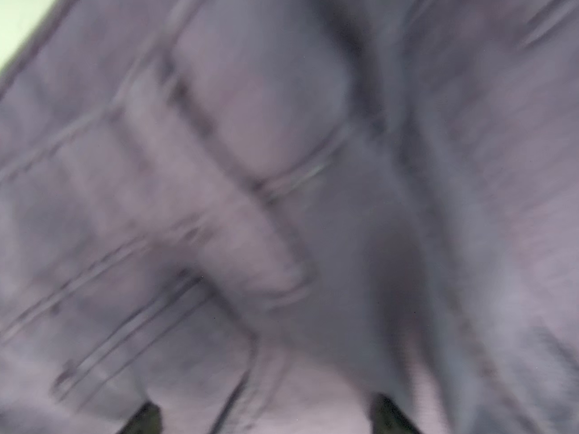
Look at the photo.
What's the distance from my viewpoint to the spot at pixel (243, 413) (centimetres)? A rough figure will do. Number only. Answer: 10
What's the depth to the spot at pixel (211, 119) (centimetres)? A rough figure will do. Number only. Answer: 8
Estimate the camera's range to the spot at pixel (79, 212). I need it in centimetres. A rough figure will do. Number only. Answer: 8
